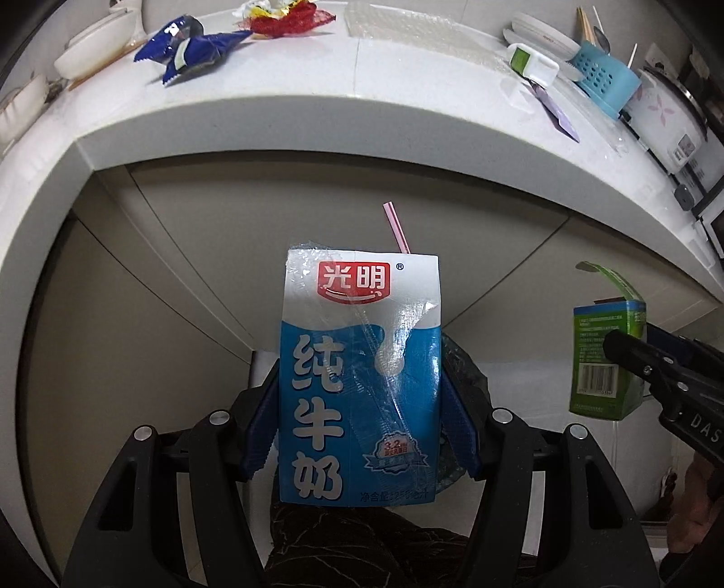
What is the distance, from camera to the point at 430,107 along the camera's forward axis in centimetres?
11.4

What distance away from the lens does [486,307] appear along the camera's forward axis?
1.274 ft

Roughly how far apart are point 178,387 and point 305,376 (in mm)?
374

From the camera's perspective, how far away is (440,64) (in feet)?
0.50

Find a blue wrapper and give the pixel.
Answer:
[190,47]

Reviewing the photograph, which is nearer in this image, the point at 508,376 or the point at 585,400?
the point at 585,400

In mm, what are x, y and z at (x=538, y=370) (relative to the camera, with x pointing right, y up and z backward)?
(711, -291, -914)

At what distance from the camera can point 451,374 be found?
99 mm

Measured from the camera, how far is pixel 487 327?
0.47 metres

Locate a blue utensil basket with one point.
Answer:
(607, 76)

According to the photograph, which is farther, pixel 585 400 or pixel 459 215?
pixel 459 215

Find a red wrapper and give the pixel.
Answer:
(289,17)

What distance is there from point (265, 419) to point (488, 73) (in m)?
0.29

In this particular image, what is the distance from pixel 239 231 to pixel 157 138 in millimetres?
132

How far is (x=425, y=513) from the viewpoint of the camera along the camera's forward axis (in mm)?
701

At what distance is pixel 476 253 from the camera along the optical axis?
0.859ft

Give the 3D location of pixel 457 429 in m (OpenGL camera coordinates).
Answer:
(0.033, -0.044, -0.081)

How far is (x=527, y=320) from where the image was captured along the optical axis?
0.43 meters

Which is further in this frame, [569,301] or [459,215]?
[569,301]

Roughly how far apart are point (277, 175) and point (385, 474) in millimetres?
192

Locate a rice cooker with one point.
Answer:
(669,118)
